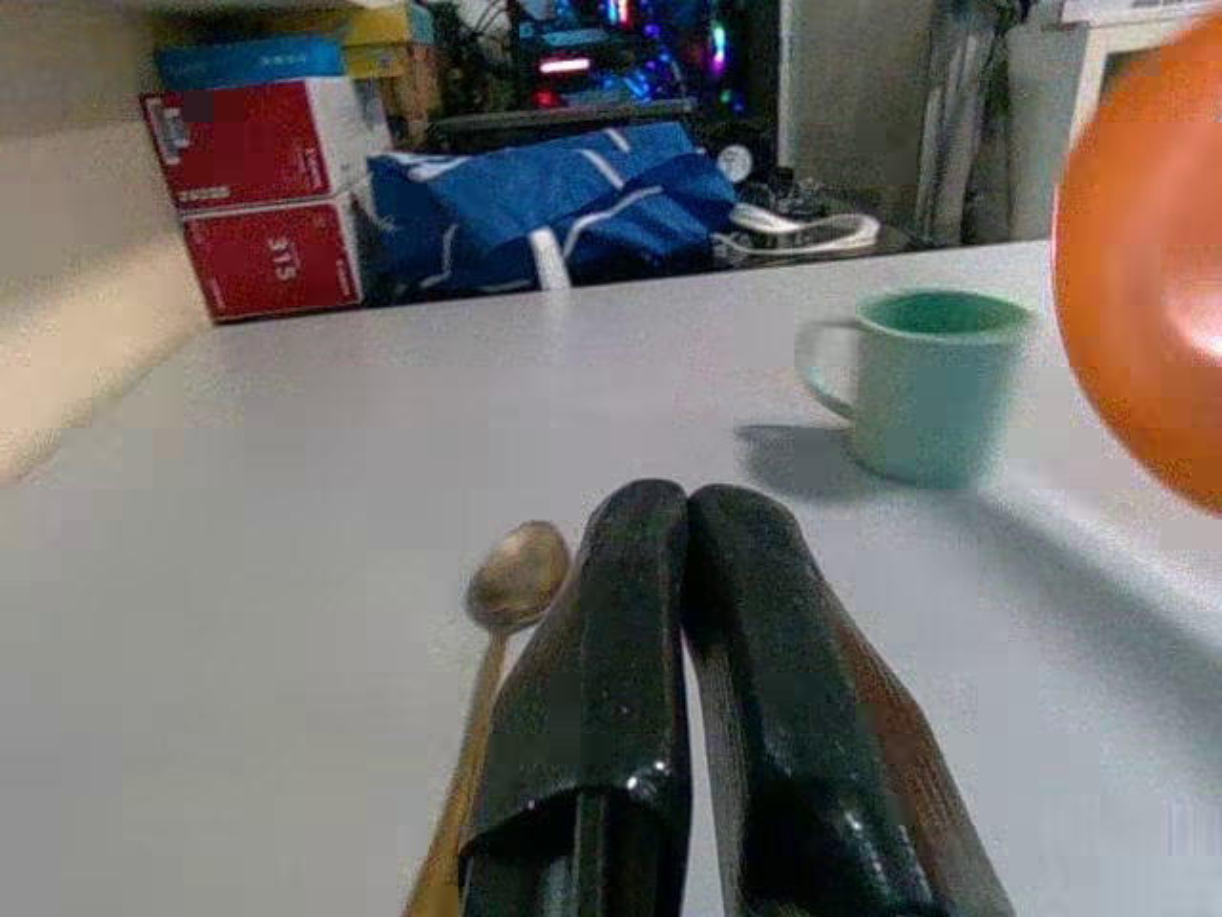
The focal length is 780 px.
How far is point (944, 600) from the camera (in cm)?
31.5
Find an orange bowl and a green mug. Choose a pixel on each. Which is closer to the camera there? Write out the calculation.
Orange bowl: at (1138, 195), depth: about 32.4 cm
Green mug: at (940, 352), depth: about 35.6 cm
Comparison: 32.4 < 35.6
Closer: orange bowl
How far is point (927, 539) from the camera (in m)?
0.35
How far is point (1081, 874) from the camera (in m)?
0.21
